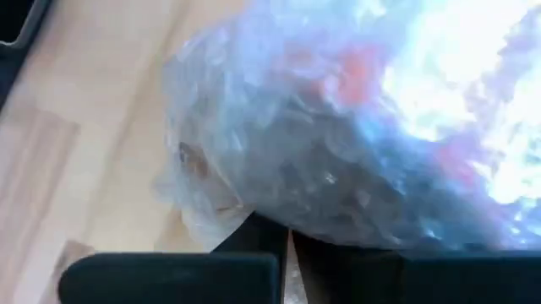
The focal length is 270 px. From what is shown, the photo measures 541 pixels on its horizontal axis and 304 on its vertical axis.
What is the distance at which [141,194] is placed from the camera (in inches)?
6.18

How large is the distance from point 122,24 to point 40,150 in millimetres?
86

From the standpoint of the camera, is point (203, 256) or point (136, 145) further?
point (136, 145)

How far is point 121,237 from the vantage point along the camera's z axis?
158 millimetres

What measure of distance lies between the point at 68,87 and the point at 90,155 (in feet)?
0.13

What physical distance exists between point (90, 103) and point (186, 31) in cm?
6.8

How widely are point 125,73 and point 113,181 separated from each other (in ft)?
0.20

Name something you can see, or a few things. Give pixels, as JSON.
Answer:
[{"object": "bubble wrap", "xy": [355, 127]}]

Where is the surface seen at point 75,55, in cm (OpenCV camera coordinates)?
(-11.1, -5.5, 15.4)

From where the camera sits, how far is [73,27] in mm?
153

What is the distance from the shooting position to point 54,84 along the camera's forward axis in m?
0.15

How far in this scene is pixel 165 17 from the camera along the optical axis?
0.506ft

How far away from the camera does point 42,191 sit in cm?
15.6

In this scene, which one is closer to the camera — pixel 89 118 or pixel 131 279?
pixel 131 279

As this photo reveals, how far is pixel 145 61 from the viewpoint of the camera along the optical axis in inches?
6.10

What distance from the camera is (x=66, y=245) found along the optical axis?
15.7 cm

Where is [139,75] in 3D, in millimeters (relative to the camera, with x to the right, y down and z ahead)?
(-74, -44, 155)
